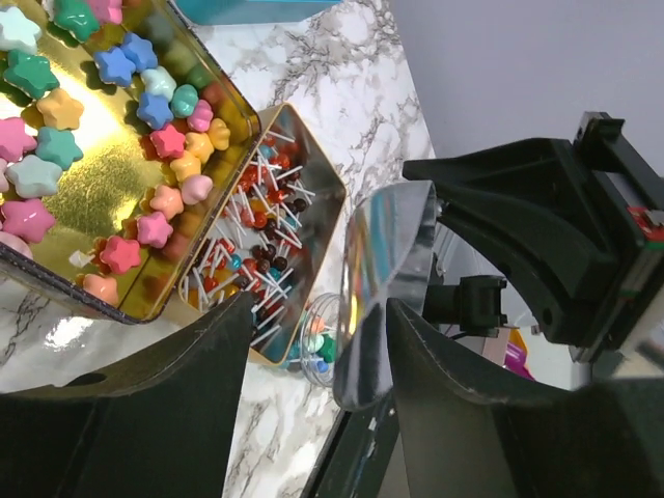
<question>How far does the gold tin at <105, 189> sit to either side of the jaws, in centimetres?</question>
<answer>13.9 centimetres left</answer>
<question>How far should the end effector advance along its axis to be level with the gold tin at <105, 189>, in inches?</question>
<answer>4.5 inches</answer>
